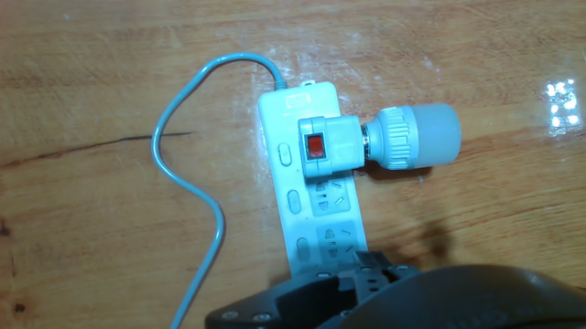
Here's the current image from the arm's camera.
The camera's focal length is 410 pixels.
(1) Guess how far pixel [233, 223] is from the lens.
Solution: 15in
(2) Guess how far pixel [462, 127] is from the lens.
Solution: 15in
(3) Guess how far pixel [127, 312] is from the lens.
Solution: 15in
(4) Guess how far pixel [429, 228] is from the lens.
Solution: 15in
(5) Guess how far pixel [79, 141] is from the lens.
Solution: 15in
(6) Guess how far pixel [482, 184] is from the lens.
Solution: 15in
